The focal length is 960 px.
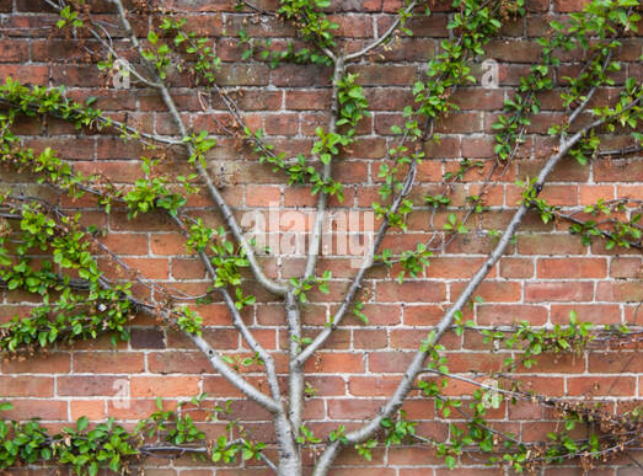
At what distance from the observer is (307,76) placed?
3.67 meters

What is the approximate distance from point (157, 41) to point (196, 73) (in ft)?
0.59

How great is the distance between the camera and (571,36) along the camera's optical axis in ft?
11.8

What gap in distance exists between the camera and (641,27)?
369 centimetres

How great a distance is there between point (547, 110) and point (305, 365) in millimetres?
1338

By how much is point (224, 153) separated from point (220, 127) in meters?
0.10

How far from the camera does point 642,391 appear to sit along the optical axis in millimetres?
3711

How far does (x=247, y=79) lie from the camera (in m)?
3.67

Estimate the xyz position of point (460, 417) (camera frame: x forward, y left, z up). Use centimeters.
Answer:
(371, -54, -70)

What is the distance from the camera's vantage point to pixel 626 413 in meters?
3.67

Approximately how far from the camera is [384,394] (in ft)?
12.2

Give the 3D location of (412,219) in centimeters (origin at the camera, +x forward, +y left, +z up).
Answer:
(370, -35, 7)

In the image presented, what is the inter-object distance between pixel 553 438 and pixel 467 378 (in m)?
0.40

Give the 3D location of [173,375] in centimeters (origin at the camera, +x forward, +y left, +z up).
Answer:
(371, 57, -54)

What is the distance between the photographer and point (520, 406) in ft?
12.2

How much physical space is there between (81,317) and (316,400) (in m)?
0.95

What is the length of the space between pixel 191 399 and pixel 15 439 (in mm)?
688

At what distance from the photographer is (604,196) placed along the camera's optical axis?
3691 mm
